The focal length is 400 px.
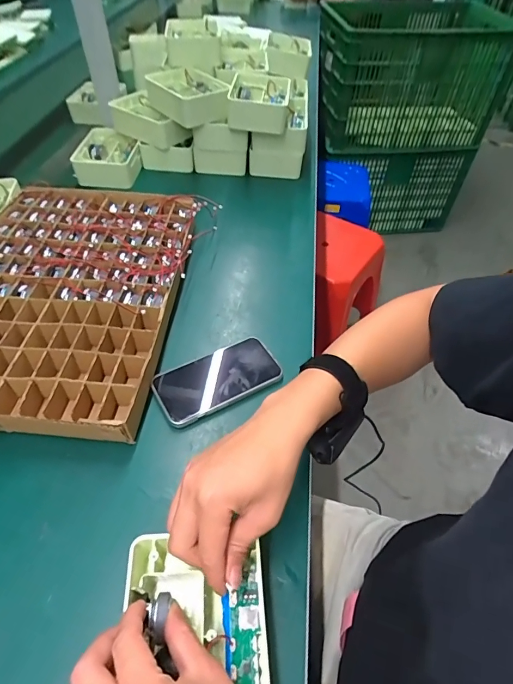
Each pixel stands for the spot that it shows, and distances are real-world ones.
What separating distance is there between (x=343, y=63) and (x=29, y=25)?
105.9 cm

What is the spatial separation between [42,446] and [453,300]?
0.44m

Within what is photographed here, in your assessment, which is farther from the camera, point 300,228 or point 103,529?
point 300,228

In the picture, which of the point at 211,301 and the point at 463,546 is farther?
the point at 211,301

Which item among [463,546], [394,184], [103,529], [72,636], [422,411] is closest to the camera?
[463,546]

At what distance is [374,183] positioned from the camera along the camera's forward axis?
1.77 meters

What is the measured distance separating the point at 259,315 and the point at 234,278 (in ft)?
0.27

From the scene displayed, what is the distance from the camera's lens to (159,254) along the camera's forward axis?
56.4cm

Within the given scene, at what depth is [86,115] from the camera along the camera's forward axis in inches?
37.00

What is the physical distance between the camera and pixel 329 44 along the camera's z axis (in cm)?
150.6

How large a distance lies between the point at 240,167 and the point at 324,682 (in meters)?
0.81

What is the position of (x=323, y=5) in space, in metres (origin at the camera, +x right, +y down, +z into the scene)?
(0.267, -1.347, 1.611)

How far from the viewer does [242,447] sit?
31.7cm

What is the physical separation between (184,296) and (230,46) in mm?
691

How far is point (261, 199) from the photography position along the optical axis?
76.1 centimetres

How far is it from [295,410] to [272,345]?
0.610ft

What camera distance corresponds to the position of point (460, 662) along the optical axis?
23.1 centimetres

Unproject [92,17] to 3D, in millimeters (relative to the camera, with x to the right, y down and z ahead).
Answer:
(-280, -554, 686)

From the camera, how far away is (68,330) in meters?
0.49

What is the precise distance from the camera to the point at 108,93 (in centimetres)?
75.5

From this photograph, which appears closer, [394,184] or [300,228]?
[300,228]

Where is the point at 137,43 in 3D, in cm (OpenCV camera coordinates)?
(-26.0, -65.3, 87.9)

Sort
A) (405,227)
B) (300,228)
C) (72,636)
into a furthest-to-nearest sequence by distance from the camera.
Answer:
(405,227)
(300,228)
(72,636)
